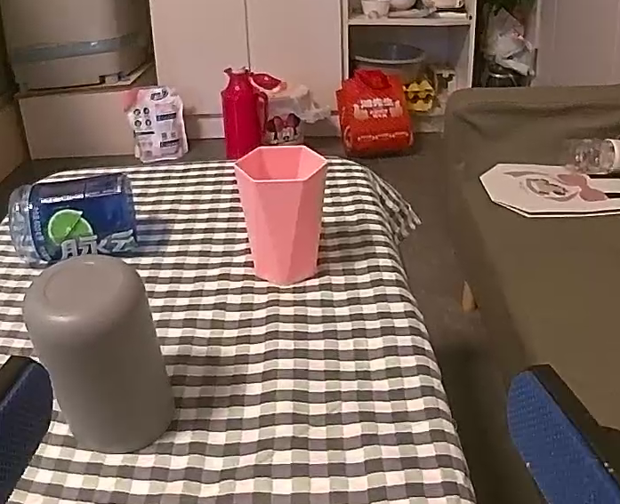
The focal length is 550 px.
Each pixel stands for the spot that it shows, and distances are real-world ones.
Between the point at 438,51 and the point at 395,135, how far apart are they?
1.636ft

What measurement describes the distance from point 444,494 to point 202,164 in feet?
1.533

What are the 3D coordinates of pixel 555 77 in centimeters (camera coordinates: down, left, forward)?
(-64.8, -95.0, 188.0)

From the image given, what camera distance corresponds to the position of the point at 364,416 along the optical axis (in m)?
0.317

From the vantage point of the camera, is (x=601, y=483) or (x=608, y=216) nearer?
(x=601, y=483)

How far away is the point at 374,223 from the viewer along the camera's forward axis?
1.657 ft

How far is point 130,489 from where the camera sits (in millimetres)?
273

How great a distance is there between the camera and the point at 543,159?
3.455ft

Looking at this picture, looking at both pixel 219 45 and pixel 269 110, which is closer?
pixel 269 110

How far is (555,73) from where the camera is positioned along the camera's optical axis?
1878mm

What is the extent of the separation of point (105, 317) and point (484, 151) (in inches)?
37.45

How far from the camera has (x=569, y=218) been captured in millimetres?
889

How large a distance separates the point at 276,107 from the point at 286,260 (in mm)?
1349

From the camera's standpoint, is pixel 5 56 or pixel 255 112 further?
pixel 5 56

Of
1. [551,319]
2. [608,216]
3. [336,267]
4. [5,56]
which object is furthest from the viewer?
[5,56]

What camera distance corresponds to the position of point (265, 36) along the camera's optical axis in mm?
1819

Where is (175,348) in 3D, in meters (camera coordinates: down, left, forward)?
(0.068, 0.093, 0.371)

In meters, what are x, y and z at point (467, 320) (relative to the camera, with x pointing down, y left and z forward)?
(0.152, -0.343, 1.161)

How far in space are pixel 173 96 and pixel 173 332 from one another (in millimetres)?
1602

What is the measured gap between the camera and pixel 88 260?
11.12 inches

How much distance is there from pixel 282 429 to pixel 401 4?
193.4cm

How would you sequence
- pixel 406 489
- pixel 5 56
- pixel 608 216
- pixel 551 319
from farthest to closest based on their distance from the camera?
pixel 5 56, pixel 608 216, pixel 551 319, pixel 406 489

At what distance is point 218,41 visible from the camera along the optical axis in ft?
5.992
